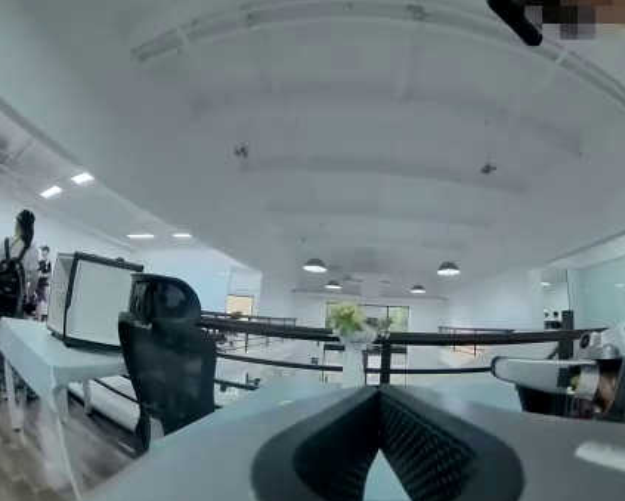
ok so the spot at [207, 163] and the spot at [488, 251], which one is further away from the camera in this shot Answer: spot at [488, 251]
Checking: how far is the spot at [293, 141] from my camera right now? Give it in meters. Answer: 3.39
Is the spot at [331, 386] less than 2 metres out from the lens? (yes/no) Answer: Yes
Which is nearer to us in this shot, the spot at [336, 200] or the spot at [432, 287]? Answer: spot at [336, 200]
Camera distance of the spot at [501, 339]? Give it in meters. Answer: 1.01
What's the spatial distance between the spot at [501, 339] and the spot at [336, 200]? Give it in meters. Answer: 4.06
